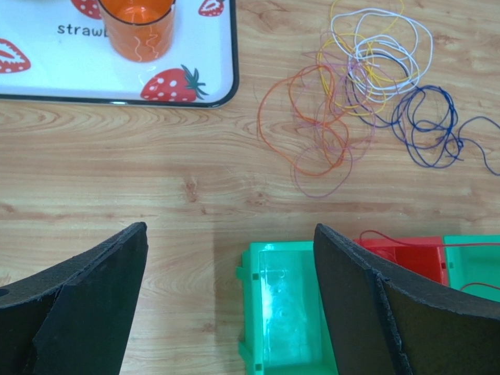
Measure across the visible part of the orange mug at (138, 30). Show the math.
Real span ~ 7.5 cm
Opposite edges: (107, 30), (172, 30)
Apparent span = 172 - 107 = 65 px
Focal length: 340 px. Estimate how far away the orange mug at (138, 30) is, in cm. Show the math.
Depth = focal length * real span / apparent span = 340 * 7.5 / 65 = 39.2 cm
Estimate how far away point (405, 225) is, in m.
0.489
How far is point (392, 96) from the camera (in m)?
0.523
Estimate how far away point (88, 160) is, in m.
0.413
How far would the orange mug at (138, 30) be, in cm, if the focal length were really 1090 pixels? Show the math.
Depth = focal length * real span / apparent span = 1090 * 7.5 / 65 = 125.8 cm
